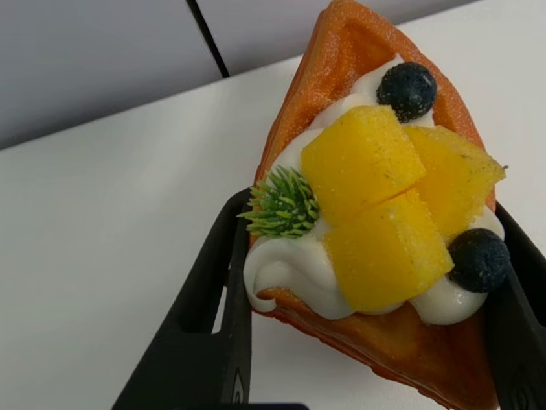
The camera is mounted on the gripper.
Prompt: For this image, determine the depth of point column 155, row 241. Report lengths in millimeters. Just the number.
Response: 177

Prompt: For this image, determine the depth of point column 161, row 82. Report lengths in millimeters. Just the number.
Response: 191

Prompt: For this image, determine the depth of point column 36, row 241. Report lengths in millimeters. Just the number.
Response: 183

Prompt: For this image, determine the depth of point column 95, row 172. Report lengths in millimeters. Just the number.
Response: 186

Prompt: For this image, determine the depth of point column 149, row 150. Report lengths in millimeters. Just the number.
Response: 186

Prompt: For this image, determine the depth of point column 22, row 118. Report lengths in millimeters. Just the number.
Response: 189

